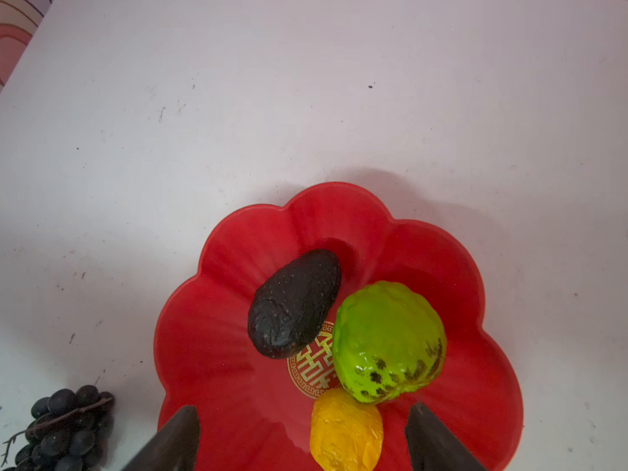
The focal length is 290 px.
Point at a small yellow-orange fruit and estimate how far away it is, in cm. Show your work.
Pixel: (347, 438)
Edge pixels: (311, 453), (381, 415)
Span in the image = √((381 − 311)² + (453 − 415)²) = 80 px
Actual span ≈ 5.3 cm
Depth = focal length × actual span / span in the image = 290 × 5.3 / 80 = 19.2 cm
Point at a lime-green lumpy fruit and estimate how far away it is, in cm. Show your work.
Pixel: (389, 340)
Edge pixels: (333, 358), (441, 320)
Span in the image = √((441 − 333)² + (358 − 320)²) = 114 px
Actual span ≈ 7.2 cm
Depth = focal length × actual span / span in the image = 290 × 7.2 / 114 = 18.3 cm
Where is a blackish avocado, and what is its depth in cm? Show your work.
Pixel: (295, 304)
Edge pixels: (262, 285), (326, 317)
Span in the image = √((326 − 262)² + (317 − 285)²) = 72 px
Actual span ≈ 5.4 cm
Depth = focal length × actual span / span in the image = 290 × 5.4 / 72 = 21.8 cm
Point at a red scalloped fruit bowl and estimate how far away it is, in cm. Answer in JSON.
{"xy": [219, 267], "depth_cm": 24.6}
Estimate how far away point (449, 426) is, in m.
0.196
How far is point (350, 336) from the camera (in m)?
0.184
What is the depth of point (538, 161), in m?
0.247
